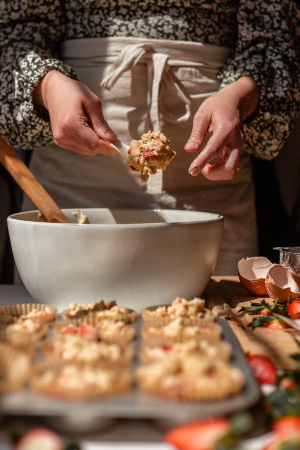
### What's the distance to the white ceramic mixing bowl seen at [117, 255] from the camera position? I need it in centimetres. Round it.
It's about 81 centimetres away.

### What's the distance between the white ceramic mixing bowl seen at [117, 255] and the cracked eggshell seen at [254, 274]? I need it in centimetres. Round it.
About 21 centimetres, straight-line.

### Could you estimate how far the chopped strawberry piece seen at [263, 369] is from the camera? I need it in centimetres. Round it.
Somewhere near 64 centimetres.

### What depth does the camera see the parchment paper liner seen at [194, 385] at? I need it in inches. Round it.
Roughly 22 inches.

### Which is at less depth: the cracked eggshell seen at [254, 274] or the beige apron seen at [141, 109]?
It's the cracked eggshell.

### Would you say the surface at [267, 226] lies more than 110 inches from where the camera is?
no

